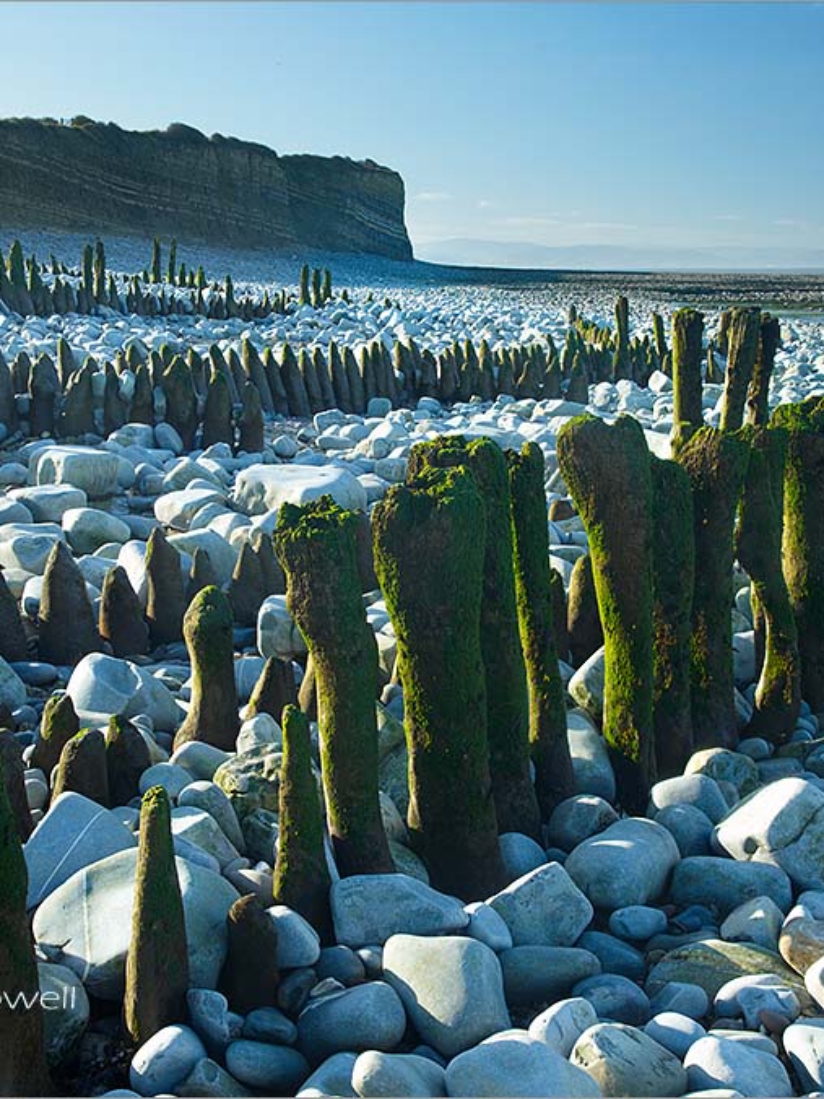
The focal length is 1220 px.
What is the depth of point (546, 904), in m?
3.846
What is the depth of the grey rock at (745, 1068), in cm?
306.2
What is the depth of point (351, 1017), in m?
3.223
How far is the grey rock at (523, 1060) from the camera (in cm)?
294.1
